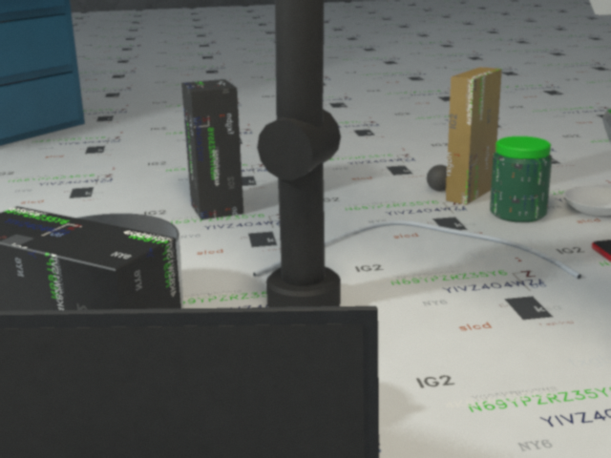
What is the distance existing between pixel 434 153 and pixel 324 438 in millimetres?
1068

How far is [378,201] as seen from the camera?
4.048ft

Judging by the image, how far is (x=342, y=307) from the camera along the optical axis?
0.465 metres

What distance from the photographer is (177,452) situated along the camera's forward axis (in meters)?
0.473

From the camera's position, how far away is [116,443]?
0.473 metres

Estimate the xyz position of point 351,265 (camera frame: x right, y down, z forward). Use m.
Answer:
(0.058, 0.046, 1.009)

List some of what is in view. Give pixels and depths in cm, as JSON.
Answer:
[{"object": "ball", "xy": [437, 177], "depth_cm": 124.8}]

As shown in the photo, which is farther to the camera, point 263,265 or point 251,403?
point 263,265

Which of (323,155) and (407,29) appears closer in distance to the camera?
(323,155)

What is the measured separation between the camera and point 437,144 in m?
1.535

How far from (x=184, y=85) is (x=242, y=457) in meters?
0.768

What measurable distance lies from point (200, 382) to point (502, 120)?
1.361m

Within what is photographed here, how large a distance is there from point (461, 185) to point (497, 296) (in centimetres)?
31.9

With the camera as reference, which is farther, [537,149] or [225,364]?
[537,149]

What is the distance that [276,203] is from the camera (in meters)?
1.236

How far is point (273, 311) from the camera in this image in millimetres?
463

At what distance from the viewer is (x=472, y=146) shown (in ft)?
3.878

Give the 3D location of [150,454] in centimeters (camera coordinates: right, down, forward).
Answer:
(-9.2, 13.4, 47.4)
